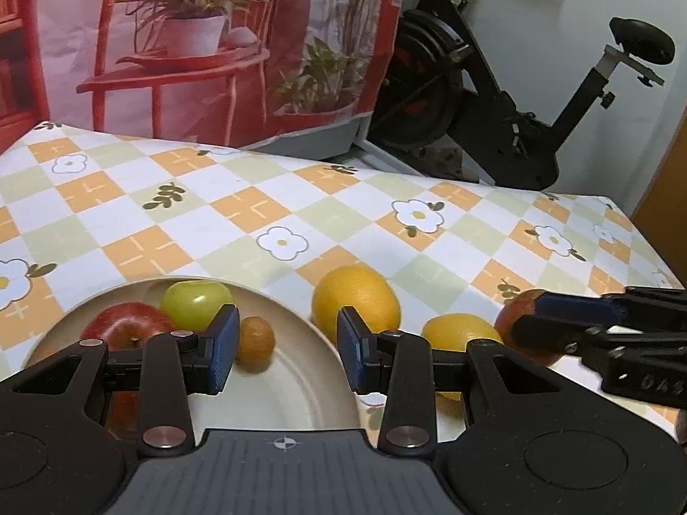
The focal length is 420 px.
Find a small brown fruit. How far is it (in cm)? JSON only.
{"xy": [256, 339], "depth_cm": 23.9}
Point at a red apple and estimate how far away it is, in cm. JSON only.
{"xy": [126, 328], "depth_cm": 18.9}
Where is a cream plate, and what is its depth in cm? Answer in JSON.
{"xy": [311, 389], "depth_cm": 23.7}
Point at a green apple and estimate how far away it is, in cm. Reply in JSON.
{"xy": [195, 301], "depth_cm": 23.3}
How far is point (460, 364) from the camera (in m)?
0.093
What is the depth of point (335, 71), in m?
1.116
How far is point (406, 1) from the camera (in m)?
1.229
